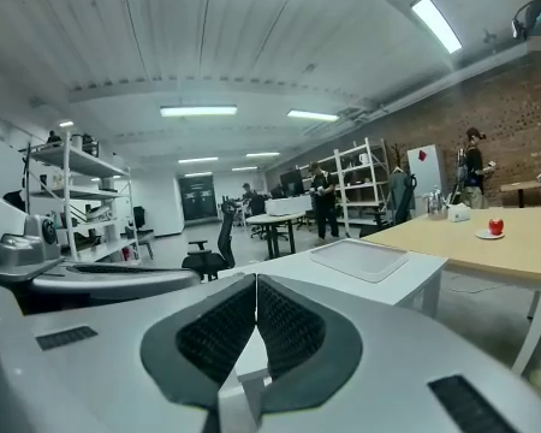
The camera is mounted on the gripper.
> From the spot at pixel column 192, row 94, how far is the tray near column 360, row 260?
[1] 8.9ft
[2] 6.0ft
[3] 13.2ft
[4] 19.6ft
1
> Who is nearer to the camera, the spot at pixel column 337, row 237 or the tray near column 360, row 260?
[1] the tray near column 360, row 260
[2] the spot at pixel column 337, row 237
1
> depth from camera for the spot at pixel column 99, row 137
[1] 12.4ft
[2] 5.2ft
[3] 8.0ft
3
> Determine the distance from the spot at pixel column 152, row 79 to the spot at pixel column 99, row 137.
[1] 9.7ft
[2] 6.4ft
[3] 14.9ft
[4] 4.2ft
2
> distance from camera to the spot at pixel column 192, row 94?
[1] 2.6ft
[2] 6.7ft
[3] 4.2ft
2
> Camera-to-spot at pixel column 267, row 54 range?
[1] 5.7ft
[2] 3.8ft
1
